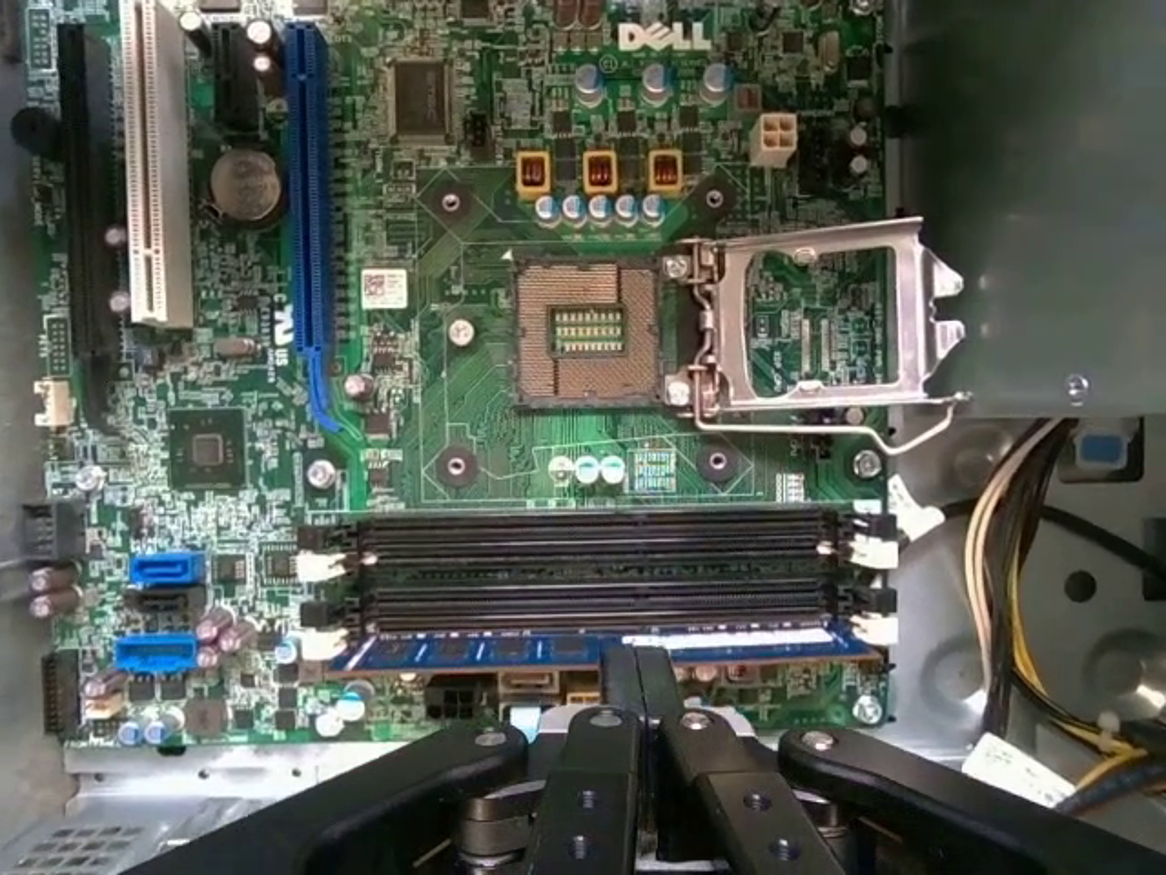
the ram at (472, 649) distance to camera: 19.1 cm
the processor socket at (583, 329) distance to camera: 20.4 cm
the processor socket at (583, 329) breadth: 3.9 cm
